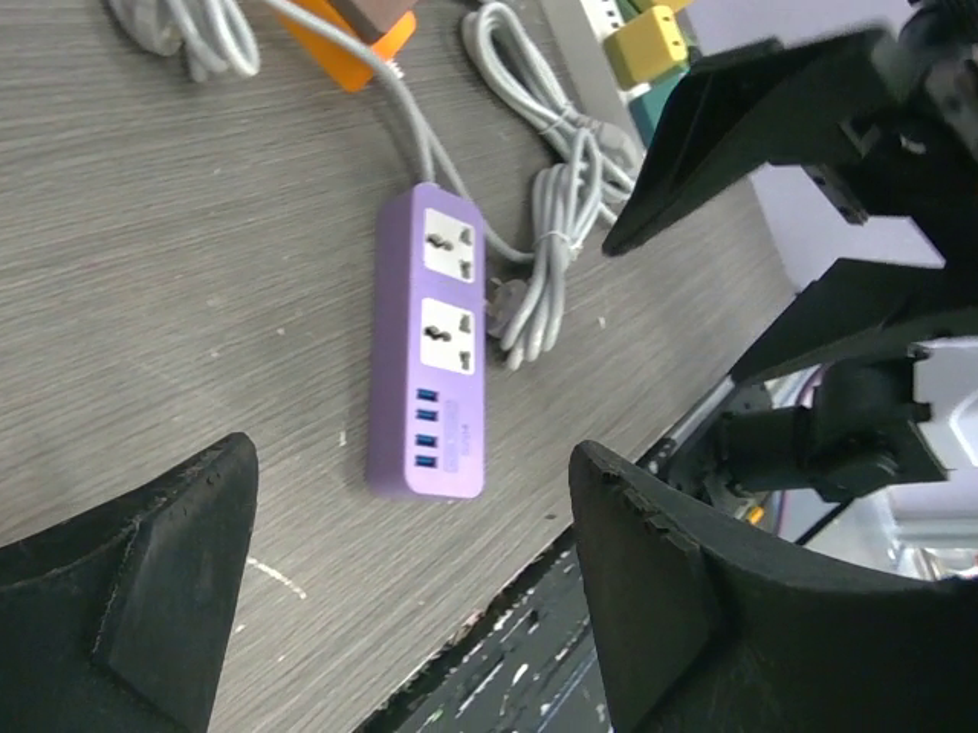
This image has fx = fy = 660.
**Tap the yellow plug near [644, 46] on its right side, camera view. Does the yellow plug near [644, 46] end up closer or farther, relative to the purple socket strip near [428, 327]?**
closer

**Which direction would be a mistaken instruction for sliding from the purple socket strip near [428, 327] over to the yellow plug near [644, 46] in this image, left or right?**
left

